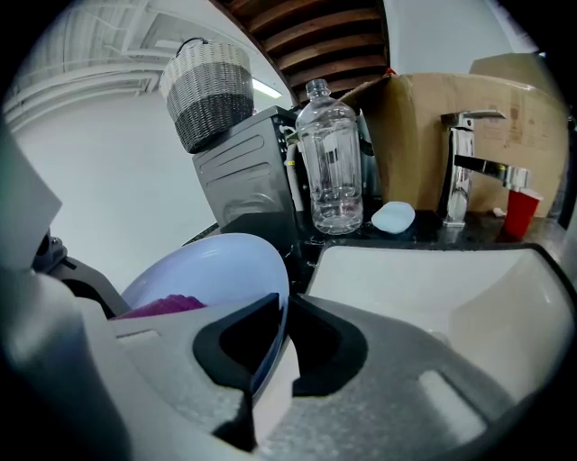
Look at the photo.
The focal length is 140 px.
How much distance separates the camera from the pale blue plate seen at x=203, y=266?
19.7 cm

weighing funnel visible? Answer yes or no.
no

If I'm looking through this camera, how far away is the surface at x=325, y=226?
21.8 cm

